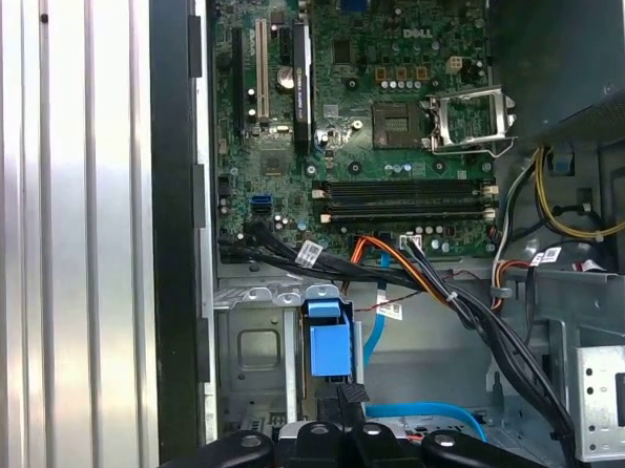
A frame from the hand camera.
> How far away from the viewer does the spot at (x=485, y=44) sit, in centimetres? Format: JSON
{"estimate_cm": 37.8}
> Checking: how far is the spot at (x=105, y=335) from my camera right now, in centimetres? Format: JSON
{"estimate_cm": 36.3}
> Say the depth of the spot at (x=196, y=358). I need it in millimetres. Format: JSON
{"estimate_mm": 199}
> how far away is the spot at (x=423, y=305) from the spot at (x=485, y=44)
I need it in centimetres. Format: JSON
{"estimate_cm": 24.5}
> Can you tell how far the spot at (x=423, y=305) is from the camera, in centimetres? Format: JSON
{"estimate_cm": 38.3}
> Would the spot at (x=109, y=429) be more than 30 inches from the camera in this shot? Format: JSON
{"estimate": false}
